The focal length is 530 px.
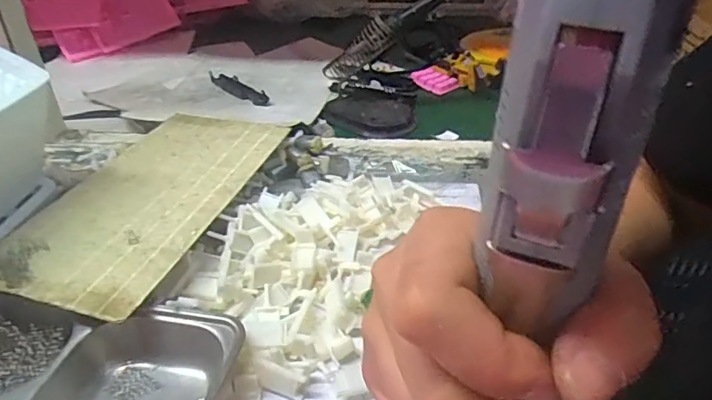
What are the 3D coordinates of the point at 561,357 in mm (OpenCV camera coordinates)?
(51, 39, 132)

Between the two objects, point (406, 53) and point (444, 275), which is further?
point (406, 53)

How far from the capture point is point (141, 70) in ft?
2.594

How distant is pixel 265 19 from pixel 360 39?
0.381m

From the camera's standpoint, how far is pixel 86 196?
443 mm

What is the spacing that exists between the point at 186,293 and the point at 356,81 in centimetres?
42.9

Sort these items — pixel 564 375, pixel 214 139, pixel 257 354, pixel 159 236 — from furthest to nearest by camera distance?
pixel 214 139 → pixel 159 236 → pixel 257 354 → pixel 564 375

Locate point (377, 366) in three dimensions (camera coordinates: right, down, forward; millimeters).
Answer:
(8, 57, 183)

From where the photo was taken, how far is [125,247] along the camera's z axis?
1.289 feet

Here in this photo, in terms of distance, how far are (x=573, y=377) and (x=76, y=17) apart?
3.190 feet

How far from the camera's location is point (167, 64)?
78.9cm

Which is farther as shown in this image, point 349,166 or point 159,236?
point 349,166

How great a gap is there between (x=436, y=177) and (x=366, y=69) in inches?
11.07

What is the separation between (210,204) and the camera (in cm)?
43.9

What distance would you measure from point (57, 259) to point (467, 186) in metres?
0.362

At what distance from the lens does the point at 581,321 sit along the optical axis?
0.445ft

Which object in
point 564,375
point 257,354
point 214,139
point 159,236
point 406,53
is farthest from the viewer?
point 406,53

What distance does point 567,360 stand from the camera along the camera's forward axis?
0.430 ft

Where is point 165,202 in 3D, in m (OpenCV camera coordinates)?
(-0.157, 0.002, 0.439)

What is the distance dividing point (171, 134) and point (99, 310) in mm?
242

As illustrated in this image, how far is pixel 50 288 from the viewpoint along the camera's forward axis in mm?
358

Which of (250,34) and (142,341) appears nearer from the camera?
(142,341)

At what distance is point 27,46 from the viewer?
55.8cm
